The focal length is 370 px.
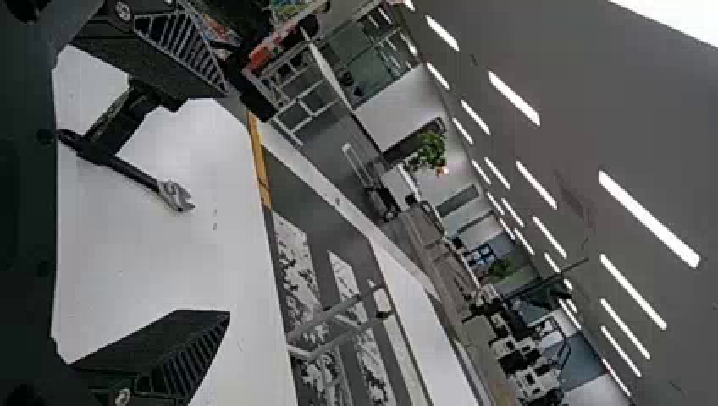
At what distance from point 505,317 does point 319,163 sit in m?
6.351

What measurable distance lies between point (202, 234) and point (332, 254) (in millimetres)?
2637

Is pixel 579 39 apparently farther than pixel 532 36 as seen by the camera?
No

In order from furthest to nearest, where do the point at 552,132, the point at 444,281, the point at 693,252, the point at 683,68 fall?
1. the point at 444,281
2. the point at 552,132
3. the point at 693,252
4. the point at 683,68

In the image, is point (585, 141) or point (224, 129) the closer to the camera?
point (224, 129)

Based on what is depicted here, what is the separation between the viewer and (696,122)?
257.2 centimetres

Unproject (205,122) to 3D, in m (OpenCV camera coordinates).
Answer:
(-0.344, -0.171, 0.794)

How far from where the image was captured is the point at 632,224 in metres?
4.146

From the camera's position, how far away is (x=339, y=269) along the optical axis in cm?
310.4

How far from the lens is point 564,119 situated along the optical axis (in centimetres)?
427.8

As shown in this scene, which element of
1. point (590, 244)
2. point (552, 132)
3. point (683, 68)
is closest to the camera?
point (683, 68)

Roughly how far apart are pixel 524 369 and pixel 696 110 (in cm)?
683.2

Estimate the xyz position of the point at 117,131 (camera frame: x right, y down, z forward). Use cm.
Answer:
(-29.6, -8.4, 43.7)

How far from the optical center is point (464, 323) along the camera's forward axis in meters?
6.311

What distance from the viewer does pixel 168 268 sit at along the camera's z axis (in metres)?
0.469

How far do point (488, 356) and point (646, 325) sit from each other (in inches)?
94.43

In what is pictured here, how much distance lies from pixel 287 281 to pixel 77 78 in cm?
184.5

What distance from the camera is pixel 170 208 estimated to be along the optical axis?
0.535 meters

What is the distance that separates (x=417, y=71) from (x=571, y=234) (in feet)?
13.697

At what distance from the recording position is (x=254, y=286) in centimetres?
60.9

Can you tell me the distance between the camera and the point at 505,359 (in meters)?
7.969

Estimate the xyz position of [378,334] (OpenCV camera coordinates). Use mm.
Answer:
(115, 1118, 3089)

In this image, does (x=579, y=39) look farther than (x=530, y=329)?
No
